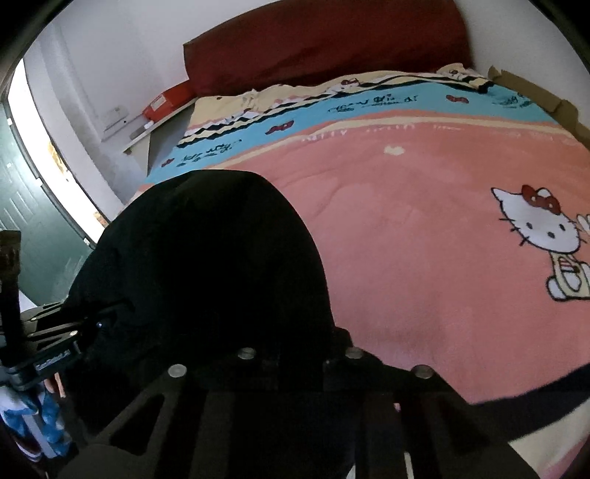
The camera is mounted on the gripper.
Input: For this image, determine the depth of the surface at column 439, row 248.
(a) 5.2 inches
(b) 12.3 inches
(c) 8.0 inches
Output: (c)
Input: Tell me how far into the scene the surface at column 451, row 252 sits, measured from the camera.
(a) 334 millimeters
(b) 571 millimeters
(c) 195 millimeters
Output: (c)
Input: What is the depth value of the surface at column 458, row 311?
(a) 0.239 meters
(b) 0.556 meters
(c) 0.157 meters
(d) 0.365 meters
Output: (c)
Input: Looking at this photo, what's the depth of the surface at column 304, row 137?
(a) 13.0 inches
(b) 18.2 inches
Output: (b)
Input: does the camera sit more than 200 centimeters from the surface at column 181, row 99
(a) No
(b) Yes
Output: (a)
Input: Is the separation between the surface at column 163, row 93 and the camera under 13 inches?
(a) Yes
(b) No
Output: (b)
